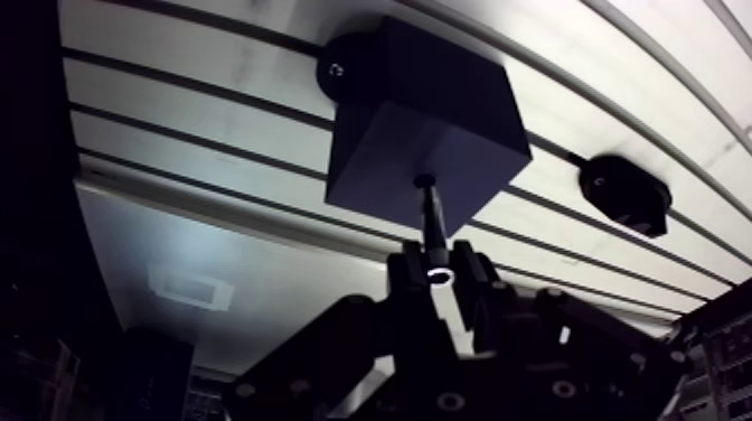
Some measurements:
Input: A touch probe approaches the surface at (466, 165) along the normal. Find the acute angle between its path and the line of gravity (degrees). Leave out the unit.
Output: 0
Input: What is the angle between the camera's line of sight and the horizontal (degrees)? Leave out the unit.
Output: 38
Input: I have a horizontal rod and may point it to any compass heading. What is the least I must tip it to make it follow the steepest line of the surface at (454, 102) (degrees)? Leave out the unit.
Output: 88
